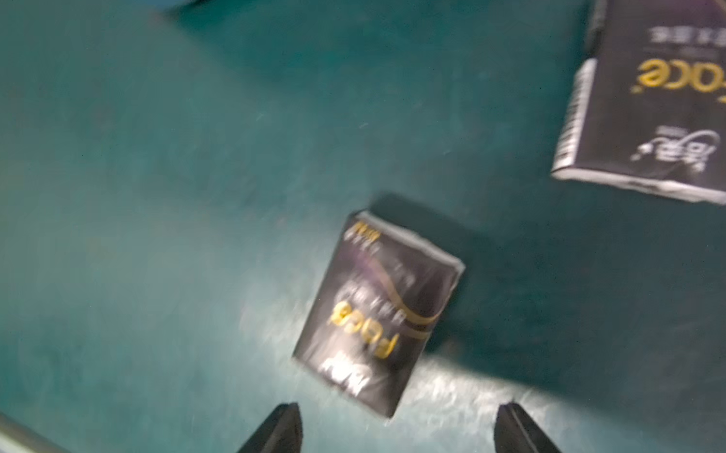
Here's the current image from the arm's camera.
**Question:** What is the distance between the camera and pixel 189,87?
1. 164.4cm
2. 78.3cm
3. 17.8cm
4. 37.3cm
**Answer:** 3

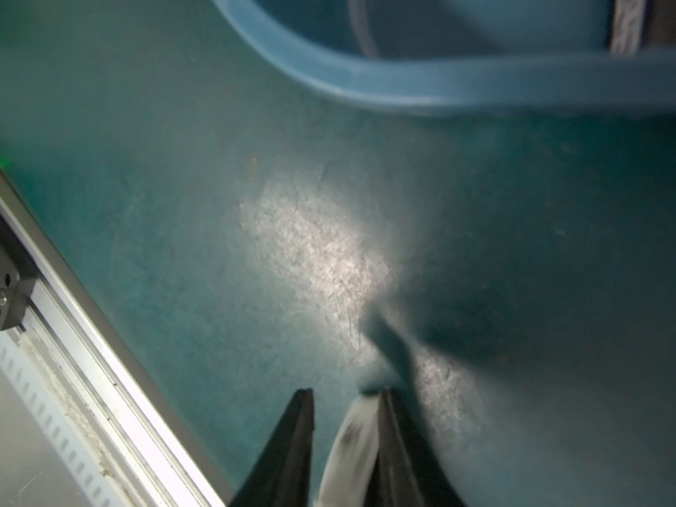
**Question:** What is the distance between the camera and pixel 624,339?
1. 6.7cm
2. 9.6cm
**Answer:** 2

